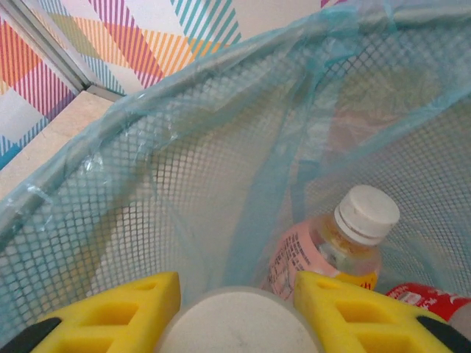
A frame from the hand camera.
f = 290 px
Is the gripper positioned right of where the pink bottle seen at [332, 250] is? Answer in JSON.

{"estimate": false}

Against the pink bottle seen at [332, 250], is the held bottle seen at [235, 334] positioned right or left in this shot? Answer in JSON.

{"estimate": "left"}

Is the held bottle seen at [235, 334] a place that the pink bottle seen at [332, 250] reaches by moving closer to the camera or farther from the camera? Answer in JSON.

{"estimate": "closer"}

